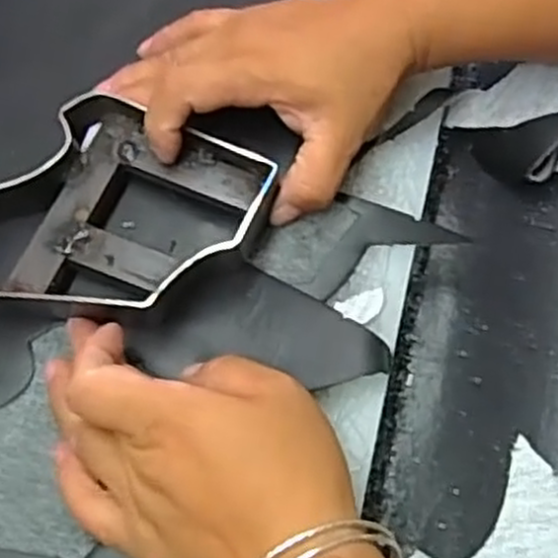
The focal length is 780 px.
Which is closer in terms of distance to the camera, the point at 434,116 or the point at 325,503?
the point at 325,503

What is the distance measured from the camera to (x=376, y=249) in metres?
0.380

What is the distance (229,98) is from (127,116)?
0.061 meters

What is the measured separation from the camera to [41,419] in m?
0.359

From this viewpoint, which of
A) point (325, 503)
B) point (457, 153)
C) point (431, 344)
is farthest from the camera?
point (457, 153)

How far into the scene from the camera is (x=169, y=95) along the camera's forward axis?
13.90 inches

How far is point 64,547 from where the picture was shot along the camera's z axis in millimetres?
338

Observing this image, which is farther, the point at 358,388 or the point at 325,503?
the point at 358,388

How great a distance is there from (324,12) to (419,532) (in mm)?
250

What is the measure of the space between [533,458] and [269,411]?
0.463ft

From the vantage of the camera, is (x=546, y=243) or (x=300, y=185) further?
(x=546, y=243)

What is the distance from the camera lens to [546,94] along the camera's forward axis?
1.360ft

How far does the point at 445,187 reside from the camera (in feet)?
1.410

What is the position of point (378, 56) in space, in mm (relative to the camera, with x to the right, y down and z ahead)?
(47, -105, 365)

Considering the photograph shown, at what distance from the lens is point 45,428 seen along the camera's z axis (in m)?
0.357

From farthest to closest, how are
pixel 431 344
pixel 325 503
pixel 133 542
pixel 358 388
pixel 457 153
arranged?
pixel 457 153, pixel 431 344, pixel 358 388, pixel 133 542, pixel 325 503

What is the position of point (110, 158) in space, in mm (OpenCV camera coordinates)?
(-83, -60, 386)

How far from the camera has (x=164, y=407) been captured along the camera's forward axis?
0.300 m

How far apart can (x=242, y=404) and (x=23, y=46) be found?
258 millimetres

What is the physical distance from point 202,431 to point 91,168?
0.155 metres

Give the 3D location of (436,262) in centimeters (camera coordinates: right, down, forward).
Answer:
(8.3, -0.9, 41.3)

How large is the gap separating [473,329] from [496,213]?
7.0 cm

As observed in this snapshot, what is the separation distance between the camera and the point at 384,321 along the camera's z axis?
1.198 ft
